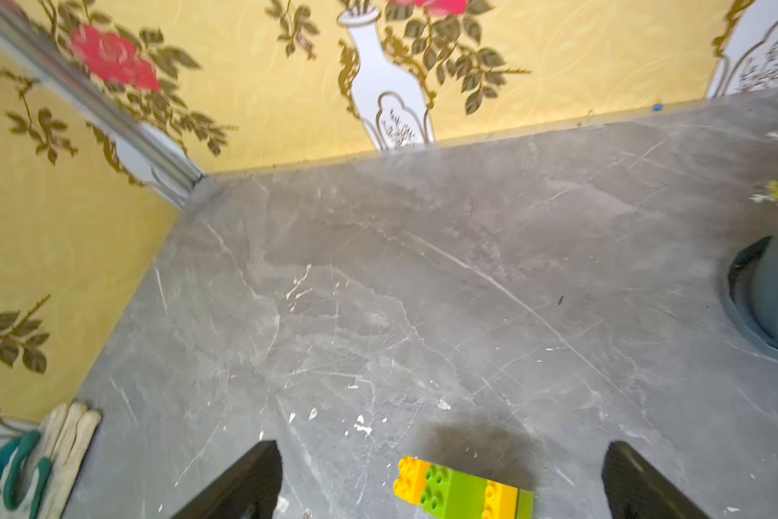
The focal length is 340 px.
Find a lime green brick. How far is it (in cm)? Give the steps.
Position in the image: (452, 498)
Edges: (424, 489), (484, 501)
Size in pixels = √((484 − 424)² + (501 − 489)²) = 61 px
Physical size ≈ 4.8 cm
Depth = focal length × physical size ÷ size in pixels = 340 × 4.8 ÷ 61 = 26.8 cm
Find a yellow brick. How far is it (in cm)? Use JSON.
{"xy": [500, 494], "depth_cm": 26.7}
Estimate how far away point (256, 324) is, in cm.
50.7
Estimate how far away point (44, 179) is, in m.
0.533
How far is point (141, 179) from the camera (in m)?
0.658
